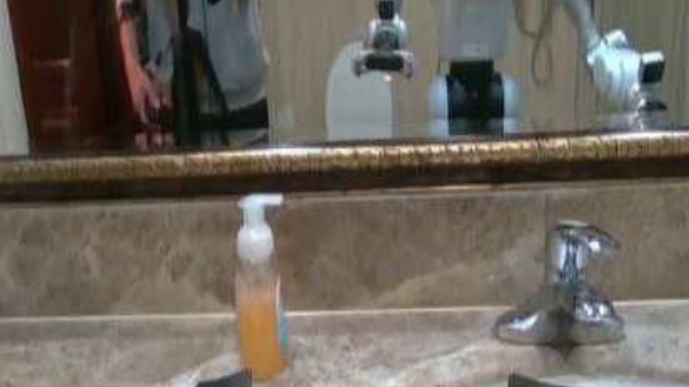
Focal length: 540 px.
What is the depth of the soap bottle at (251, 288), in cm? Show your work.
Actual size ≈ 4.9 cm
Endpoints: (235, 289), (278, 287)
Size in the image = √((278 - 235)² + (289 - 287)²) = 43 px
Depth = focal length · actual size / size in the image = 540 · 4.9 / 43 = 61.5 cm
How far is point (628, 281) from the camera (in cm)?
70.1
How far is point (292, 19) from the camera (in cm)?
300.0
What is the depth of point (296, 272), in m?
0.730
